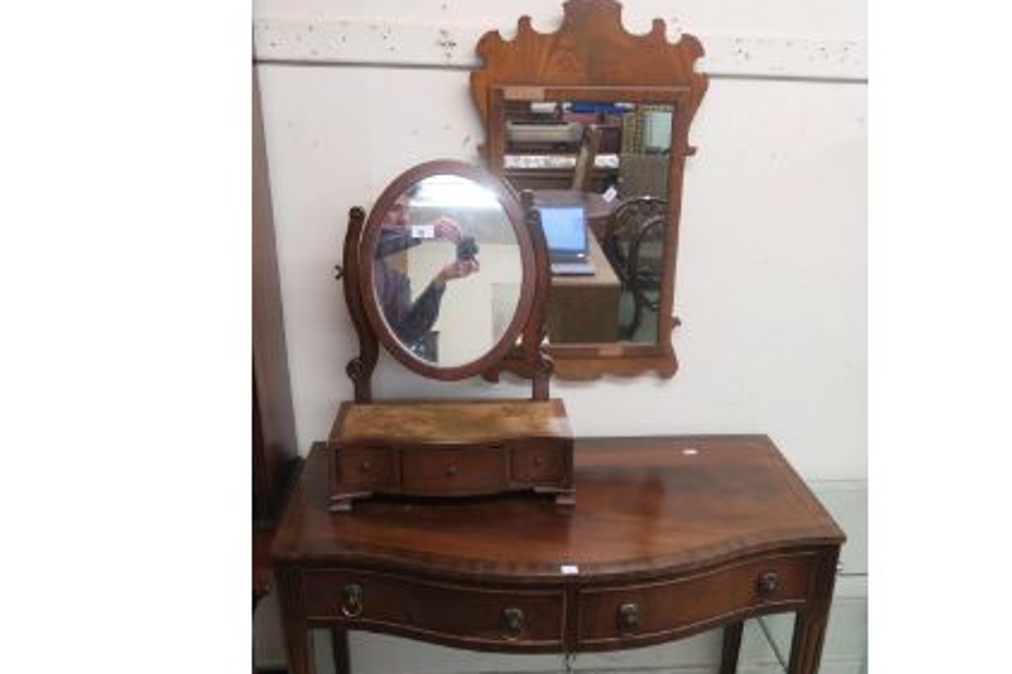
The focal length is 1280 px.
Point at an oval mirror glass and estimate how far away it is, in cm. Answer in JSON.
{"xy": [447, 269], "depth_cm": 267.6}
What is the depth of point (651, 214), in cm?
279.3
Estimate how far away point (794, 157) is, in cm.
283.1
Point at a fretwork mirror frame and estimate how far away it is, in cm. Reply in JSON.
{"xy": [600, 77], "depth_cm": 267.4}
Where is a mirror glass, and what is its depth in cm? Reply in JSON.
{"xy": [595, 209], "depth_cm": 275.6}
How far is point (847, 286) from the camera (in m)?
2.966
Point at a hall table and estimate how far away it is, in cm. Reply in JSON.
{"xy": [571, 574], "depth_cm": 246.5}
